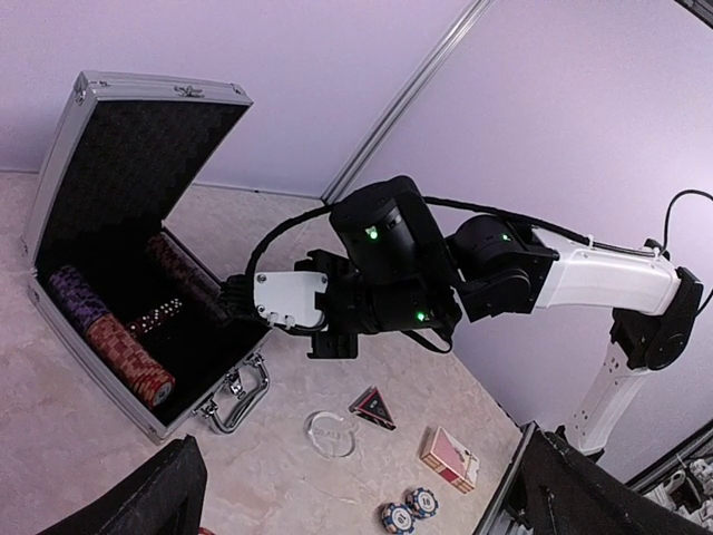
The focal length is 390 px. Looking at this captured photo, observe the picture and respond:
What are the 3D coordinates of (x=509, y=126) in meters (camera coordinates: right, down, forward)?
(0.324, -0.301, 0.762)

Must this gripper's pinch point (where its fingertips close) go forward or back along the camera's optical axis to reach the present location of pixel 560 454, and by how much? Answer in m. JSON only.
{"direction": "back", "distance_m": 0.019}

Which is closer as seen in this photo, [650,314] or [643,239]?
[650,314]

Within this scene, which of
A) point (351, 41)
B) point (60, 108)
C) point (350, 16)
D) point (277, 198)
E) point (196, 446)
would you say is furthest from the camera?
point (277, 198)

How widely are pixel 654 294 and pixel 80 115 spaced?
51.5 centimetres

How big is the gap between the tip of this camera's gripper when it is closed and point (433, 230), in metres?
0.214

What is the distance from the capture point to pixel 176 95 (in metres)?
0.275

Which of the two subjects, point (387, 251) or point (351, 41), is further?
point (351, 41)

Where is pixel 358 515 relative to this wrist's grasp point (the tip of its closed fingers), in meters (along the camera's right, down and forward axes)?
(-0.001, 0.214, 0.271)

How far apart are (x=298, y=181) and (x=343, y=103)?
21.3 centimetres

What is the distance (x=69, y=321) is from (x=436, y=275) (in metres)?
0.331

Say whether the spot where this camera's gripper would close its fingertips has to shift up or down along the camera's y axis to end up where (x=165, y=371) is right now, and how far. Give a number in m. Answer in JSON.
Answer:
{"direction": "down", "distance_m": 0.041}

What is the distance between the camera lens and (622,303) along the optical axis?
31.7cm

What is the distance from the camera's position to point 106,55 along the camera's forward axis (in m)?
0.383

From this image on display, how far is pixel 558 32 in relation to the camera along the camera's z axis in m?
0.671

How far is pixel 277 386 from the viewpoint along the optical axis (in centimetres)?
44.4

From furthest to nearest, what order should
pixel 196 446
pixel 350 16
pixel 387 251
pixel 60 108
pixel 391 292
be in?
pixel 350 16
pixel 60 108
pixel 391 292
pixel 387 251
pixel 196 446

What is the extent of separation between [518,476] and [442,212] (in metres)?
0.566

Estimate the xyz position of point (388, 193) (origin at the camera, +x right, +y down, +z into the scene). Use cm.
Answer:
(2.2, -5.3, 27.6)

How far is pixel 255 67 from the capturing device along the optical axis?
0.567m

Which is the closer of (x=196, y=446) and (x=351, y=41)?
(x=196, y=446)

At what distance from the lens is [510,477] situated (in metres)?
0.570

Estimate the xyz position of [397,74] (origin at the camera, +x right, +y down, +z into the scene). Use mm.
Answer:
(88, -434, 808)

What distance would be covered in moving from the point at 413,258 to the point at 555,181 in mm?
585

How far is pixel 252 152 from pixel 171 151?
1.249 ft

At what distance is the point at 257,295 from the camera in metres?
0.306

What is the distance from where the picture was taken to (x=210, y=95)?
0.313 m
